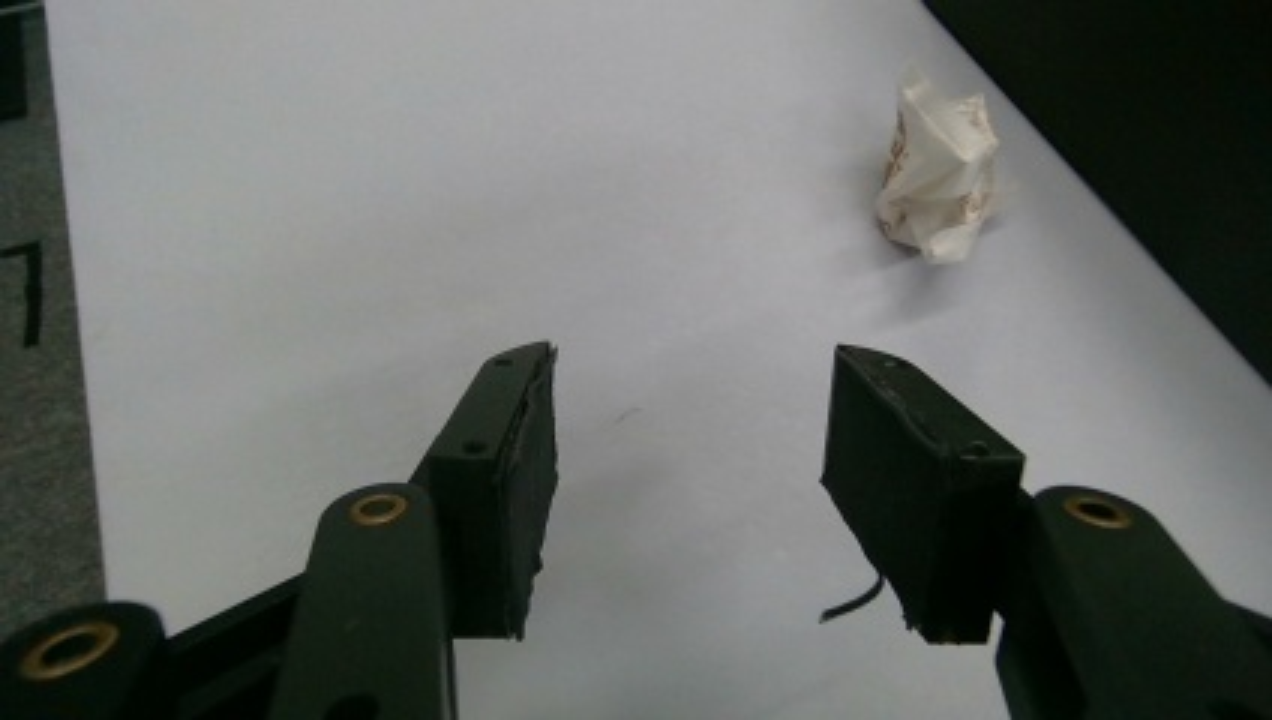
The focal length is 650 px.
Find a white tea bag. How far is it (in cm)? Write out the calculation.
Position in the image: (934, 208)
Edge pixels: (888, 159), (991, 180)
Apparent size = sqrt((991 - 888)^2 + (180 - 159)^2) = 105 px
True size ≈ 2.5 cm
Depth = focal length * true size / apparent size = 650 * 2.5 / 105 = 15.5 cm
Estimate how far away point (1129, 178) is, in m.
0.170
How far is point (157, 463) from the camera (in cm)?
13.4
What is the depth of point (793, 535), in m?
0.138
